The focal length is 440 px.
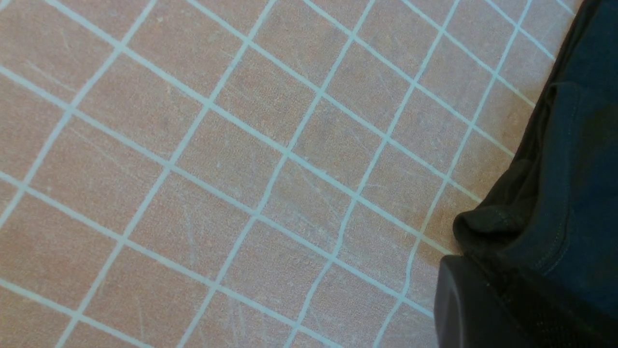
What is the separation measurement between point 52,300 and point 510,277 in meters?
0.194

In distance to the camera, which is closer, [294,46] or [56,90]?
[56,90]

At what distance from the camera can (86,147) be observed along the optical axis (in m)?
0.207

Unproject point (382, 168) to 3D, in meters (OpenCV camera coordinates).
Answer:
(0.043, -0.007, 0.259)

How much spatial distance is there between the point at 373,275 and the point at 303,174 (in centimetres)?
7.2

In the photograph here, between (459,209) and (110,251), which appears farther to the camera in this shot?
(459,209)

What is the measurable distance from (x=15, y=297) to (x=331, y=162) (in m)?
0.166

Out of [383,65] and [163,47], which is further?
[383,65]

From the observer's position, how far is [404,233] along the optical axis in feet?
0.856

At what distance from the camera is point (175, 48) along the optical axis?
22.4cm

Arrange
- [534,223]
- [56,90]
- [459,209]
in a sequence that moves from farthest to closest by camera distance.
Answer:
1. [459,209]
2. [534,223]
3. [56,90]

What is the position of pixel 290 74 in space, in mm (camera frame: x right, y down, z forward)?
(-11, -59, 243)

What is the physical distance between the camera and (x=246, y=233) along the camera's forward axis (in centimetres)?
23.0

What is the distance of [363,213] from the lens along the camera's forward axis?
25.3 centimetres

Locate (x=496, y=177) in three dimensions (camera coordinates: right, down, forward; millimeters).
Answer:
(121, -2, 285)

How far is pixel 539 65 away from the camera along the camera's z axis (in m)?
0.302

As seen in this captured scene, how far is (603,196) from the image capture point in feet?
0.938

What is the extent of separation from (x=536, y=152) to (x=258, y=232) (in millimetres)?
182

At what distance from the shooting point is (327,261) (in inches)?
9.62

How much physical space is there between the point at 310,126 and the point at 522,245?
5.18 inches

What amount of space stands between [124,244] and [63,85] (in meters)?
0.080

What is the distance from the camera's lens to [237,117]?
23.2 cm

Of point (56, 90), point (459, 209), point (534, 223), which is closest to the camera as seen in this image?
point (56, 90)
